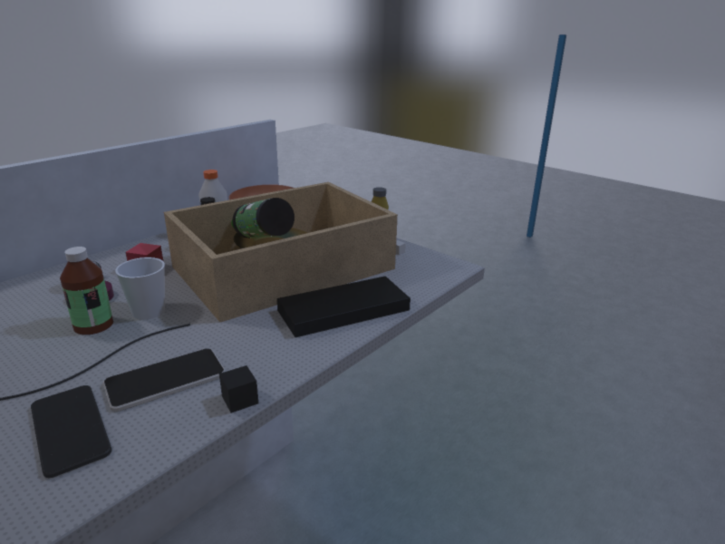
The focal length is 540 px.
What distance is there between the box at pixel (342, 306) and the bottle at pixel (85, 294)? roughly 0.410 m
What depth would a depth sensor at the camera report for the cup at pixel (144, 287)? Somewhere near 0.889 m.
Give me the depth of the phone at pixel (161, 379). Somewhere near 0.764 m.
